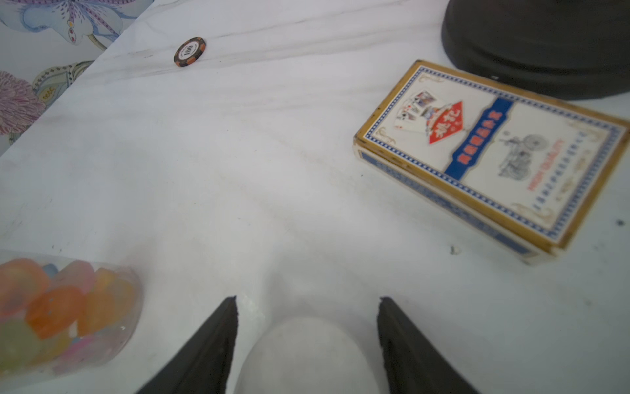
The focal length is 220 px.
Input: If a crop mistakenly cut the jar out of the photo, which half was removed, left or right?
Output: Left.
Input: If one arm comes in from the left edge of the photo and another from the right, which arm is nearer to the jar, left or right?
Output: Left.
Input: Assuming the jar and the poker chip @ (190, 51) were identical in real size, which would cover fewer pixels, the poker chip @ (190, 51) or the jar?
Output: The poker chip.
Input: A curtain is lowered over the photo from its top edge. Which of the poker chip @ (190, 51) or the jar gets covered first?
Output: The poker chip.
Input: If I rotate the picture 270 degrees clockwise, is the gripper below or above the poker chip @ (190, 51)?
Output: Above.
